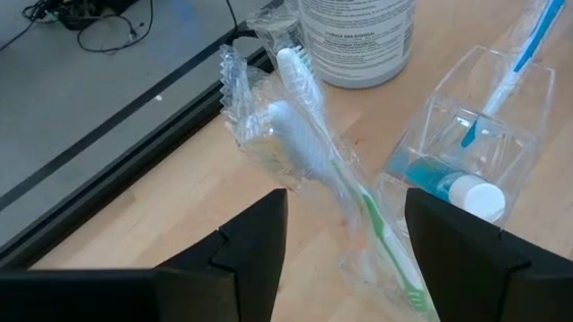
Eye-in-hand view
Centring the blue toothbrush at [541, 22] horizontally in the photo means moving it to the left.
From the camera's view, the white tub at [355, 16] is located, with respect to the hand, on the right.
